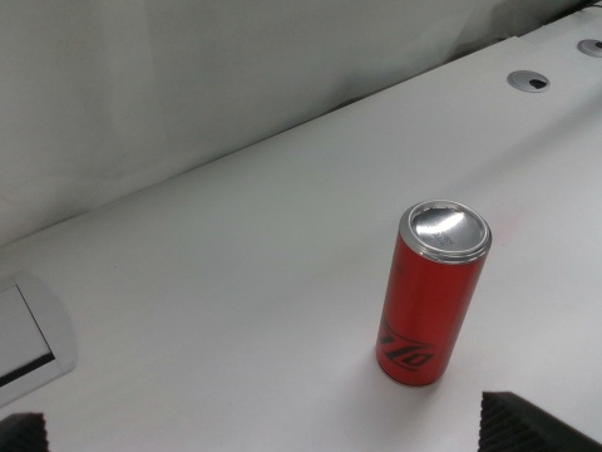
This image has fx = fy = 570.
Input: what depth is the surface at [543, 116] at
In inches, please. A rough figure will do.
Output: The estimated depth of the surface at [543, 116] from the camera is 24 inches.
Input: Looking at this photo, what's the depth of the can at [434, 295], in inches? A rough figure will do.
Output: Seen from the camera, the can at [434, 295] lies at a depth of 13 inches.
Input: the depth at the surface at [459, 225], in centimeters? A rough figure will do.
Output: The distance between the lens and the surface at [459, 225] is 32 centimeters.
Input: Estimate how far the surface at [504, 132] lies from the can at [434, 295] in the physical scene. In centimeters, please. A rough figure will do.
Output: A string stretched from the can at [434, 295] to the surface at [504, 132] would measure 33 centimeters.
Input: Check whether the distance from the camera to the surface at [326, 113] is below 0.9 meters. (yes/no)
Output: yes
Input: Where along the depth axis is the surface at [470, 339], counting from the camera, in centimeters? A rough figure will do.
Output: The distance between the lens and the surface at [470, 339] is 44 centimeters.
